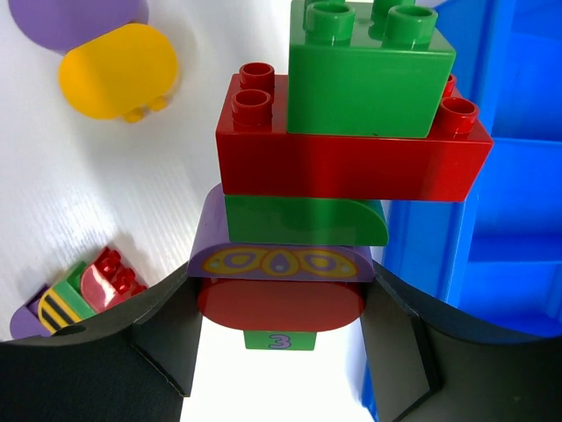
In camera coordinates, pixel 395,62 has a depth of 6.5 centimetres.
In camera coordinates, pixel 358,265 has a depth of 11.0 centimetres.
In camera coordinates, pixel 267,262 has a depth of 10.9 centimetres.
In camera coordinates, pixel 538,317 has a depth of 32.8 centimetres.
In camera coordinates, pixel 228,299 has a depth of 12.5 centimetres.
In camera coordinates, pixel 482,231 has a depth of 29.7 centimetres.
